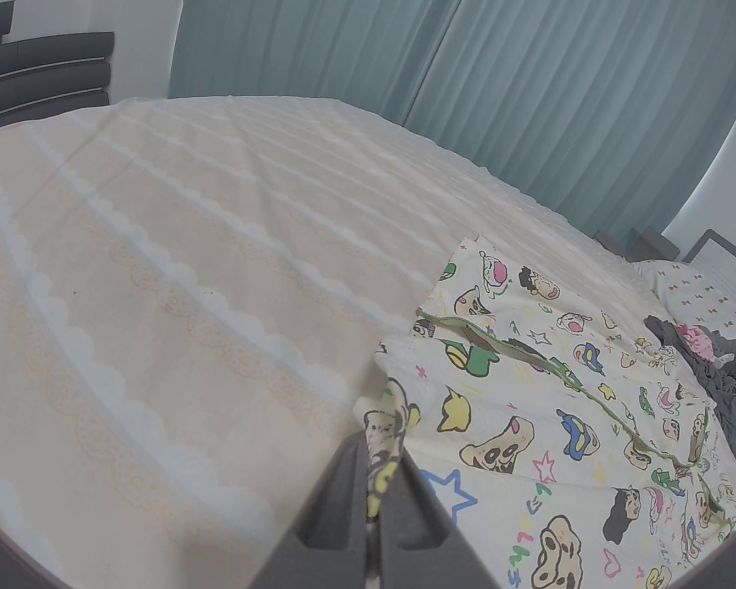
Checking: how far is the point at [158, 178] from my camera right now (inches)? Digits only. 9.3
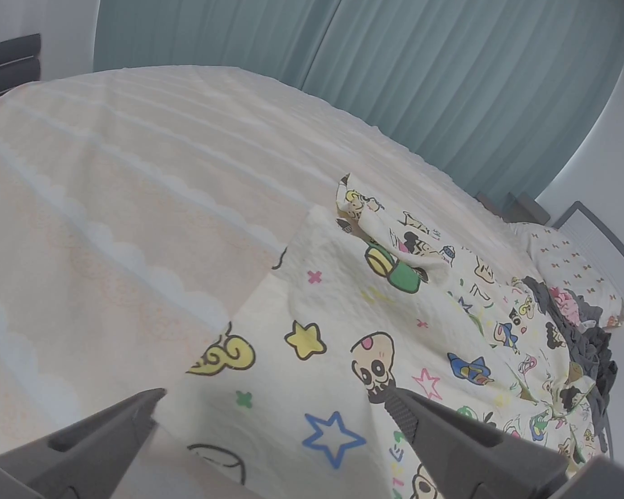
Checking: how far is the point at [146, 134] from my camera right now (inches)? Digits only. 8.2
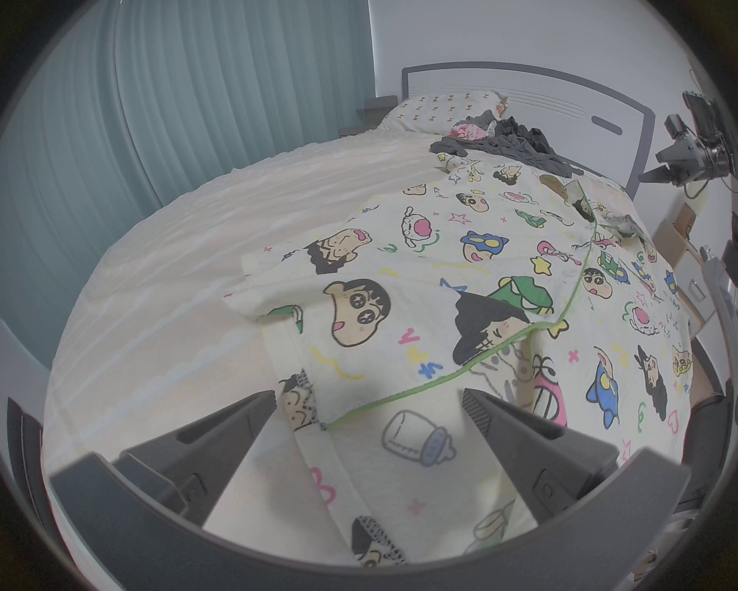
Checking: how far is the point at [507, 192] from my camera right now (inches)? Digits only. 10.2
